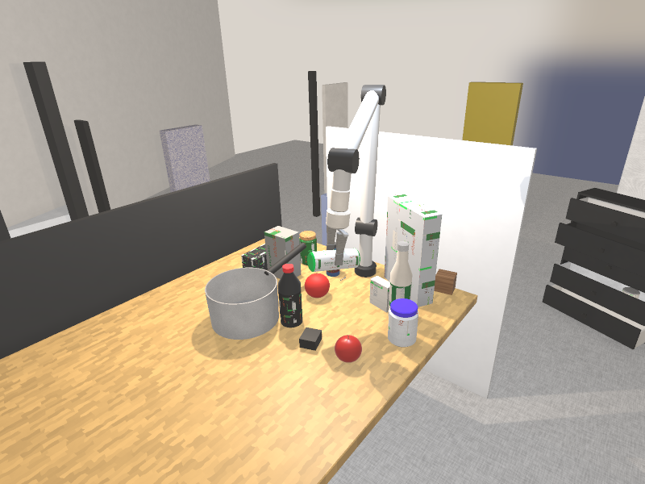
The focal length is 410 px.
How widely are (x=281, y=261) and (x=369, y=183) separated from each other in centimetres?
36.8

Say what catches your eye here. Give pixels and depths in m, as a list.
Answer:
- jar [310, 243]: 1.437 m
- box [281, 247]: 1.328 m

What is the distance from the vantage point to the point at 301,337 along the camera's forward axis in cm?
105.9

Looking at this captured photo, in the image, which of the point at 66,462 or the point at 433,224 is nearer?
the point at 66,462

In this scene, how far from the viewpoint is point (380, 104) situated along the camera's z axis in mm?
1207

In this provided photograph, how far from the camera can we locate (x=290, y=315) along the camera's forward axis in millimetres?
1127

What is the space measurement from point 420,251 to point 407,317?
0.22 m

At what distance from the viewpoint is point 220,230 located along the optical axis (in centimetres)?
151.2

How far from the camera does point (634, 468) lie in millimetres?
1501

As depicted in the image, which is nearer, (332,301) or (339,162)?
(339,162)

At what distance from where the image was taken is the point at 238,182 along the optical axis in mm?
1521

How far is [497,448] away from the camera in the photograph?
159.0 centimetres

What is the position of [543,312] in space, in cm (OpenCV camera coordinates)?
(129.7, 41.5, 239.6)

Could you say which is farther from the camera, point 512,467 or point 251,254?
point 512,467

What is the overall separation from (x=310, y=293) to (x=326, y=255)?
0.791ft

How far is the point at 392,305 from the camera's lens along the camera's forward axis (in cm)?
104.3

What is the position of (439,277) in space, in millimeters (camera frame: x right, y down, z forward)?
(364, 110, 1274)

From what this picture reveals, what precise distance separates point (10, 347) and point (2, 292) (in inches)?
6.14
